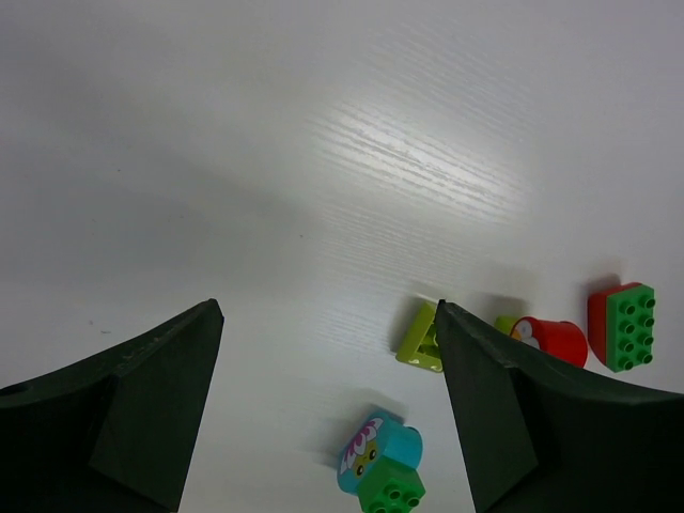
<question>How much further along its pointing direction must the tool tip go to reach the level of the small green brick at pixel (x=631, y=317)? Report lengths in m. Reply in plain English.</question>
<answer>The approach-axis offset between the TCP and the small green brick at pixel (x=631, y=317) is 0.075 meters.</answer>
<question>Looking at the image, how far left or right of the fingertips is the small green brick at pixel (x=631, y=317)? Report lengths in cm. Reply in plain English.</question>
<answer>The off-center distance of the small green brick at pixel (x=631, y=317) from the gripper centerline is 21.2 centimeters to the right.</answer>
